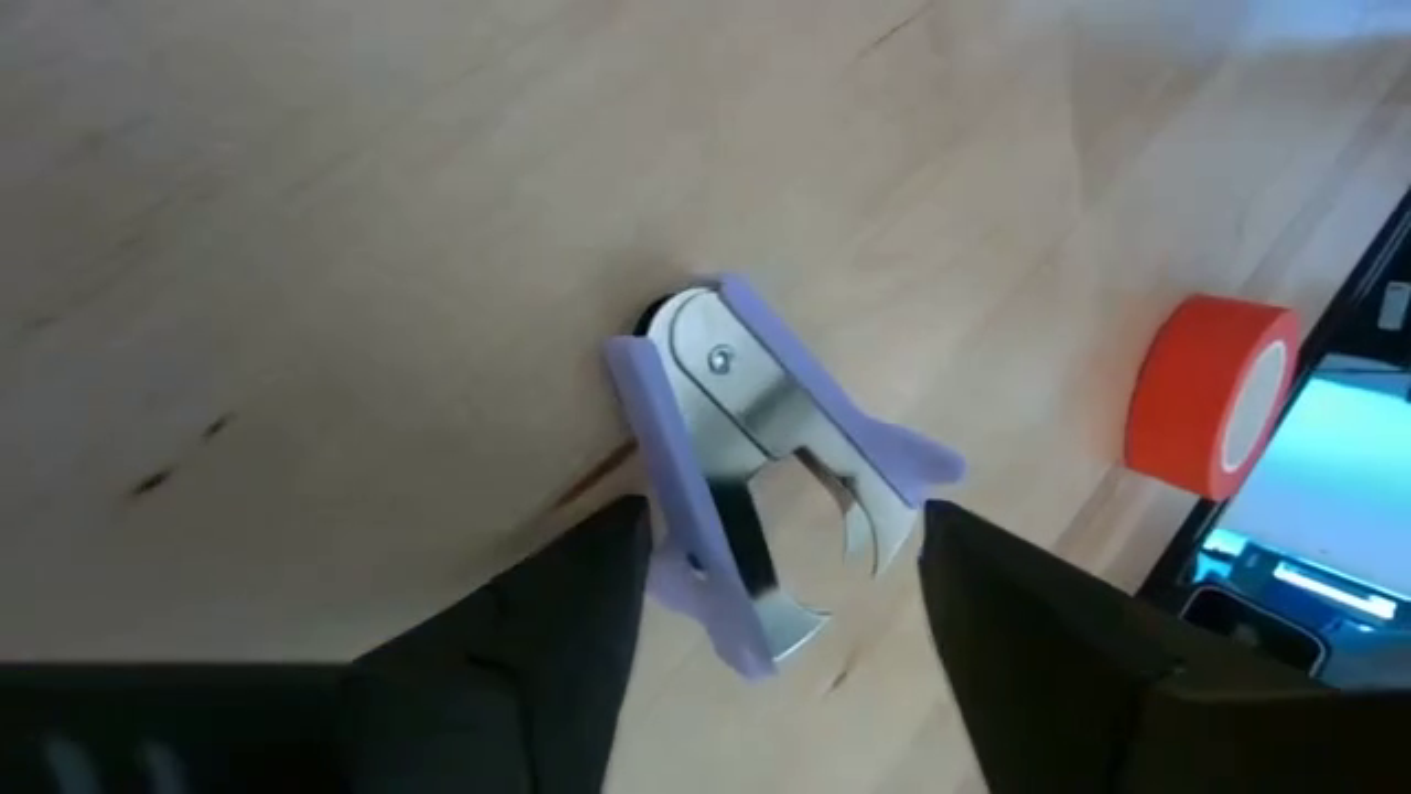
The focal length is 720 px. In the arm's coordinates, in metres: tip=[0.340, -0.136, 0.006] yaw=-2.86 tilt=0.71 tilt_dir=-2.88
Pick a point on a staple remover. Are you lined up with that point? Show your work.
Staple remover: at (759, 462)
Where the gripper would land if lowered straight down: (720, 496)
Offset right in the image ~ -0.006 m (as if seen from straight overhead; perspective puts the point's pixel right of the landing spot)
Offset up in the image ~ 0.013 m
Image right, in the arm's axes = (cos(yaw), sin(yaw)) = (cos(-2.86), sin(-2.86)) = (-0.961, -0.278)
Image up, in the arm's axes = (-sin(yaw), cos(yaw)) = (0.278, -0.961)
Move = offset right * image right + offset up * image up = -0.006 * (-0.961, -0.278) + 0.013 * (0.278, -0.961) = (0.009, -0.011) m
Target = tip + move = (0.340, -0.136) + (0.009, -0.011) = (0.349, -0.147) m
Length of the move = sqrt(0.009**2 + (-0.011)**2) = 0.014 m
Lined up (within 0.02 m)? 0.014 < 0.02, so yes
